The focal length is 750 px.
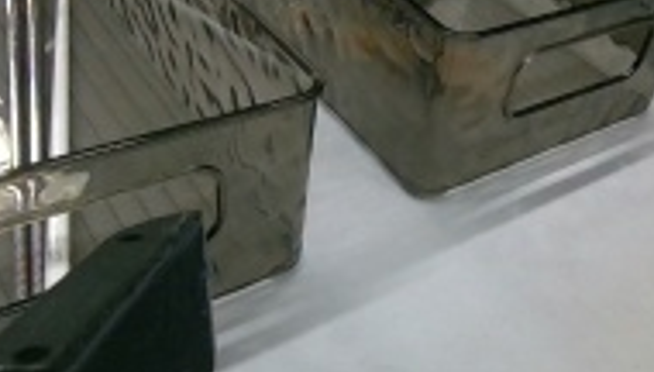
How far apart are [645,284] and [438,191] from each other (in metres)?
0.088

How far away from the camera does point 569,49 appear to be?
39.1 cm

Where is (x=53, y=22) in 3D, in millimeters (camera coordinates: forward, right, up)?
(364, -123, 75)

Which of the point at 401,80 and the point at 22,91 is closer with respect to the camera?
the point at 401,80

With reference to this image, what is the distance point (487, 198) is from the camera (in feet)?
0.994

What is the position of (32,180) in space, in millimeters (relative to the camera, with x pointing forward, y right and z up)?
(184, -67, 1)

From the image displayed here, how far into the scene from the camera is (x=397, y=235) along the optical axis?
283 mm

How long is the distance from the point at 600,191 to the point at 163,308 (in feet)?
0.871

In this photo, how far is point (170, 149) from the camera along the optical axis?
0.200 meters

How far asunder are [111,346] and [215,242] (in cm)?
16.3

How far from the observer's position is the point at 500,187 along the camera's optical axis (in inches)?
12.09

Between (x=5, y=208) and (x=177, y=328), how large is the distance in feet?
0.377

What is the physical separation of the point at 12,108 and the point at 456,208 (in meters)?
0.181

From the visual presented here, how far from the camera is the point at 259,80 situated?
0.256m

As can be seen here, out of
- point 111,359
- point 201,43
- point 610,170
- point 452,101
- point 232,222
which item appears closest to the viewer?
point 111,359

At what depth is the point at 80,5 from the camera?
1.248ft

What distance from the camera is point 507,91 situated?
27.8 centimetres

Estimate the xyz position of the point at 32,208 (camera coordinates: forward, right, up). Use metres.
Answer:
(0.190, -0.069, -0.005)

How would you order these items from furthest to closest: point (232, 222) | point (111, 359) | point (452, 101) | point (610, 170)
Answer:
point (610, 170) → point (452, 101) → point (232, 222) → point (111, 359)

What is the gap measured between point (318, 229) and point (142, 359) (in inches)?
8.13

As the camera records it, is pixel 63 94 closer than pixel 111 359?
No

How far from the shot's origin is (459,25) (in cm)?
39.9
